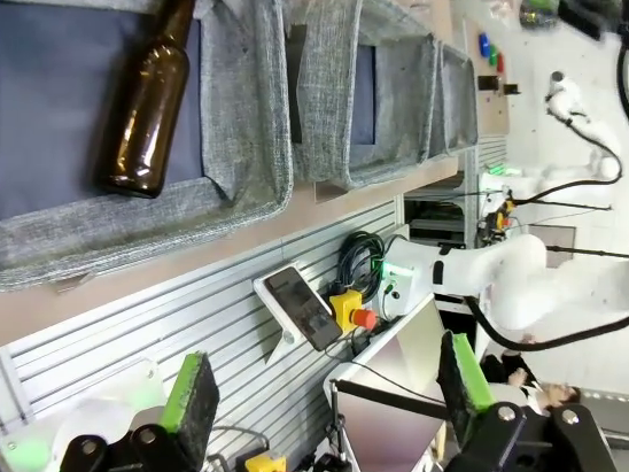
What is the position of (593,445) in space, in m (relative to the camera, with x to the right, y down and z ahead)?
(0.067, 0.049, 0.074)

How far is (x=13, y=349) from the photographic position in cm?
34.8

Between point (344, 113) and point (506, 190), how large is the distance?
5.398 feet

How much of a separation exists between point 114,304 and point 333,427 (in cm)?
53.6

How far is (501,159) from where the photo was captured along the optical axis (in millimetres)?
2276

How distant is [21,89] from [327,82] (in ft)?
0.932

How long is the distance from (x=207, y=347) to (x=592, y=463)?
57.3 centimetres

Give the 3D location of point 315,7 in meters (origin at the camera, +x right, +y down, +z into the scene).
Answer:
(0.002, -0.238, 0.390)

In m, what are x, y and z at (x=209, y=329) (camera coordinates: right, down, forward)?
(-0.155, 0.137, 0.590)

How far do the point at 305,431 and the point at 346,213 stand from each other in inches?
19.29

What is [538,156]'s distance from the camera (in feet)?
9.006

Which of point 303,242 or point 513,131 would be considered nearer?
point 303,242

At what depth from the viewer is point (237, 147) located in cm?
39.3

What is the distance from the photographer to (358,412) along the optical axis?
0.834 m

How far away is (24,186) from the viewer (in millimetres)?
242

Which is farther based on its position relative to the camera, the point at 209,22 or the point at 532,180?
the point at 532,180

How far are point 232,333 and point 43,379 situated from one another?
0.310 meters

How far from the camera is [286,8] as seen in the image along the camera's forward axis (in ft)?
1.363

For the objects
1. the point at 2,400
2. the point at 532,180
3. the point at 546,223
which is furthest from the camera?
the point at 546,223

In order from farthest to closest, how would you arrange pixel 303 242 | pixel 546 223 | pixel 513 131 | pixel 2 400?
1. pixel 513 131
2. pixel 546 223
3. pixel 303 242
4. pixel 2 400

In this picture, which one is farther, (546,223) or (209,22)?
(546,223)

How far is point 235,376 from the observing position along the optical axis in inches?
25.21

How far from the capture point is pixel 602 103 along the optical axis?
2.363 metres
